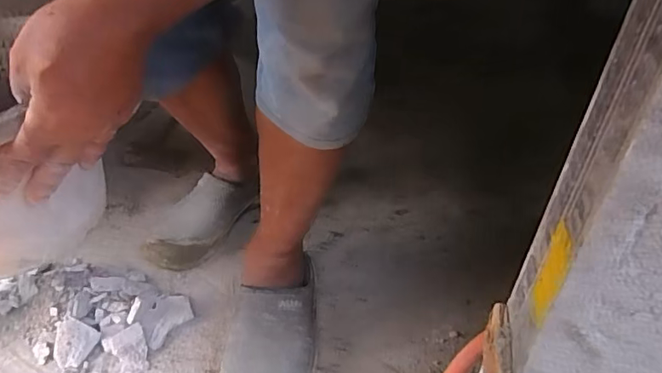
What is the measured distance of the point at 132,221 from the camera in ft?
2.56

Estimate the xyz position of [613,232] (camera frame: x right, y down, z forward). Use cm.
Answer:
(13.0, 2.1, 22.8)

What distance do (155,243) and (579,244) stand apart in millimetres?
577

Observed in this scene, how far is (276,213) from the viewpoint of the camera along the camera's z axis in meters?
0.54

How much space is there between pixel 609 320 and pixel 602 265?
38mm

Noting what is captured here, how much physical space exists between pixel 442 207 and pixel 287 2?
56.2cm

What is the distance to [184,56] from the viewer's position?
514mm

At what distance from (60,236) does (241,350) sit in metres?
0.22

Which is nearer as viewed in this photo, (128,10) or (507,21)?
(128,10)

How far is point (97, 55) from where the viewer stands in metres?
0.32

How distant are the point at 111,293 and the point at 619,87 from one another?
603 mm

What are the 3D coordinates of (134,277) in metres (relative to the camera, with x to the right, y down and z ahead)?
(-0.267, 0.124, 0.675)

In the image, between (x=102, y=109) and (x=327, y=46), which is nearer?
(x=102, y=109)

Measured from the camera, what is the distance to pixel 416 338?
24.70 inches

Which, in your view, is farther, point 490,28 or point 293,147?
point 490,28

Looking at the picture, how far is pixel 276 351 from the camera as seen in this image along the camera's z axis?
0.55 meters

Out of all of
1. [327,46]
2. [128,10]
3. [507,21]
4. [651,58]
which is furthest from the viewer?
[507,21]

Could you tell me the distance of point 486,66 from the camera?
93.76 inches

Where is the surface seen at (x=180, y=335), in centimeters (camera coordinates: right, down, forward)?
(-18.5, 18.3, 60.9)

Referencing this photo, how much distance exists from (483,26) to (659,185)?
236.1 centimetres

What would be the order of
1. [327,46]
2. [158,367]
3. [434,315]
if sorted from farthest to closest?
[434,315] > [158,367] > [327,46]

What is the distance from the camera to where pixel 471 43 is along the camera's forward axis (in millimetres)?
2375

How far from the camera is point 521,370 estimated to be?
0.989ft
